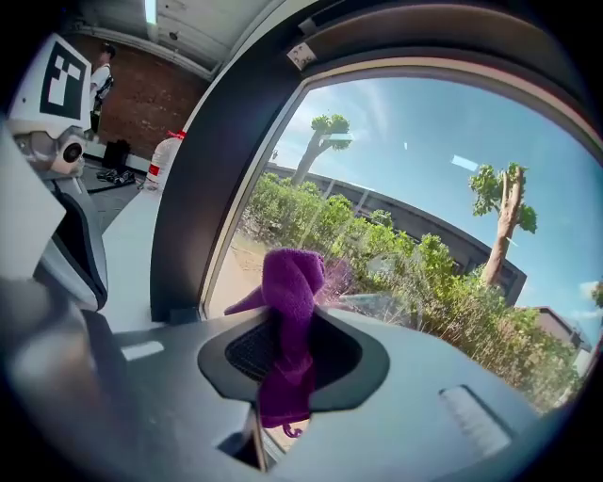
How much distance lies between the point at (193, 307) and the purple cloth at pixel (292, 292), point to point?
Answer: approximately 341 millimetres
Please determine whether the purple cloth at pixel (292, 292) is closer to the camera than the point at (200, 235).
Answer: yes
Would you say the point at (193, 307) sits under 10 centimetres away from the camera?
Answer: no
